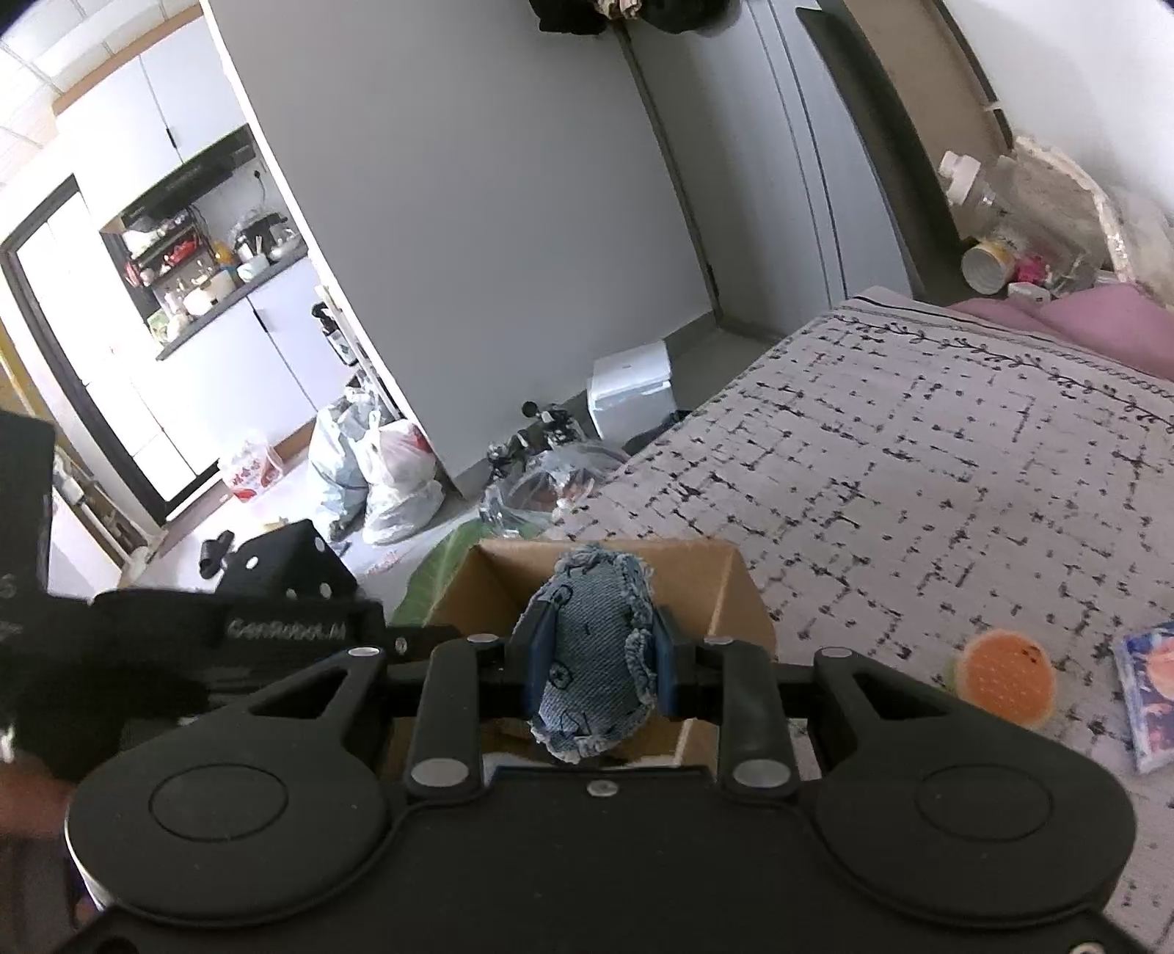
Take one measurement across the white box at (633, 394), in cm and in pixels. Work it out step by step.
Physical size ≈ 20.2 cm
Edge pixels: (588, 408), (671, 383)
Apparent size = sqrt((671 - 588)^2 + (408 - 383)^2) = 87 px
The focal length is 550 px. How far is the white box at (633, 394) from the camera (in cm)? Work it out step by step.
Depth = focal length * physical size / apparent size = 550 * 20.2 / 87 = 127.7 cm
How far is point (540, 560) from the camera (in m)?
0.290
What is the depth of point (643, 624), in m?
0.127
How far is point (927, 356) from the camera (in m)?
0.407
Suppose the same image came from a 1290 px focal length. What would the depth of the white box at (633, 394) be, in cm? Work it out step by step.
Depth = focal length * physical size / apparent size = 1290 * 20.2 / 87 = 299.5 cm
